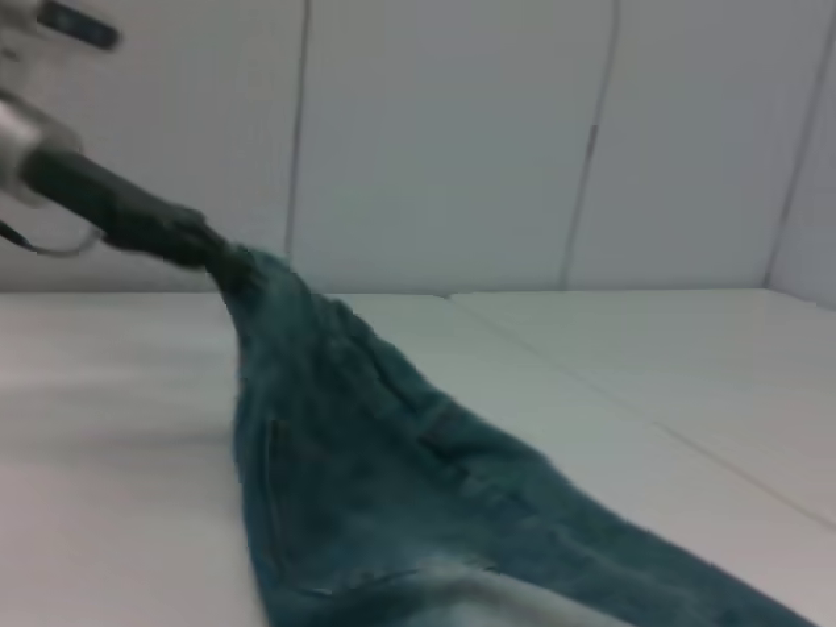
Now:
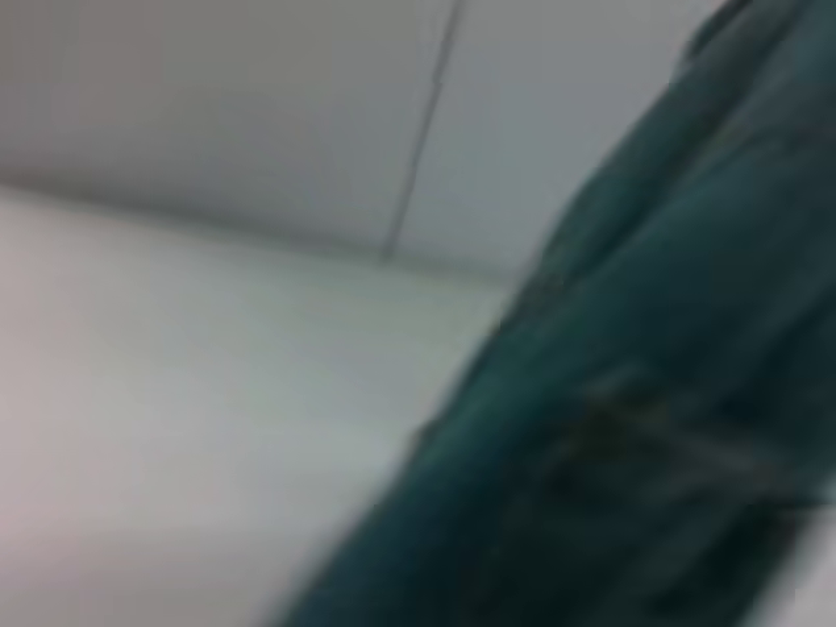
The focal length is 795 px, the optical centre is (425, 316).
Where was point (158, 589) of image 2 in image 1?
[151, 547]
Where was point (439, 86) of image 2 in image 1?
[298, 155]
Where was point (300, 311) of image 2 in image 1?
[217, 355]
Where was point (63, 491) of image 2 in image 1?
[75, 505]
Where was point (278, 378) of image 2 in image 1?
[207, 408]
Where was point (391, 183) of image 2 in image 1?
[276, 237]
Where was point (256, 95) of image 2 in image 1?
[151, 188]
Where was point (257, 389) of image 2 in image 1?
[193, 418]
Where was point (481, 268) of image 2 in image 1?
[363, 290]
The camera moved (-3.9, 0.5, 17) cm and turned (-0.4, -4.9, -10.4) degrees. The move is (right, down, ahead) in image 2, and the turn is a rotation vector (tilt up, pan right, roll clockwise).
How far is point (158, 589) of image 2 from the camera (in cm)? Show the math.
Same point in image 1: (151, 547)
Lens distortion: small
Corrected for the turn = (151, 547) rotated by (0.4, 4.9, 10.4) degrees = (190, 489)
Parallax in y = 489 - 589 = -100 px
Pixels from centre = 489 - 316 = 173 px
Depth = (focal length * move down - pixels from centre * move ahead) / parallax = (795 * 0.5 - 173 * 17) / (-100) = (397.5 - 2941) / (-100) = -2543.5 / (-100) = 25.4 cm
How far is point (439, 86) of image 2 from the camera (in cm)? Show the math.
Same point in image 1: (298, 155)
Lens distortion: small
Corrected for the turn = (298, 155) rotated by (0.4, 4.9, 10.4) degrees = (398, 137)
Parallax in y = 137 - 86 = 51 px
Pixels from centre = 137 - 316 = -179 px
Depth = (focal length * move down - pixels from centre * move ahead) / parallax = (795 * 0.5 - (-179) * 17) / 51 = (397.5 - (-3043)) / 51 = 3440.5 / 51 = 67.5 cm
